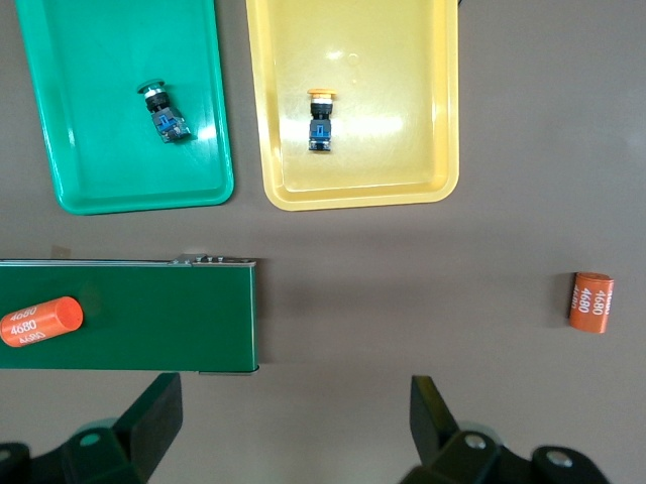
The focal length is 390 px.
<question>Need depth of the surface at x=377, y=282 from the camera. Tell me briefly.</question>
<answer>58.0 cm.</answer>
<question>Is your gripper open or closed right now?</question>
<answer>It's open.</answer>
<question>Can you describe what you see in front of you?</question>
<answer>I see a grey surface holding a green tray and a yellow tray, each with a small push-button switch inside, plus a green box with an orange battery on top and another orange battery off to the right, with my black gripper fingers at the bottom.</answer>
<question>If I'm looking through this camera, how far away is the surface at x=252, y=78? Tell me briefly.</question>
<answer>I'd say 53.0 cm.</answer>
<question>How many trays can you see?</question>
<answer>There are two trays.</answer>
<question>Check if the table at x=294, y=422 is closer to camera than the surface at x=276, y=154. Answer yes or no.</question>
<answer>No.</answer>
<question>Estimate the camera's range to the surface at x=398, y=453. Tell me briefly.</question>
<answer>Somewhere near 63.4 cm.</answer>
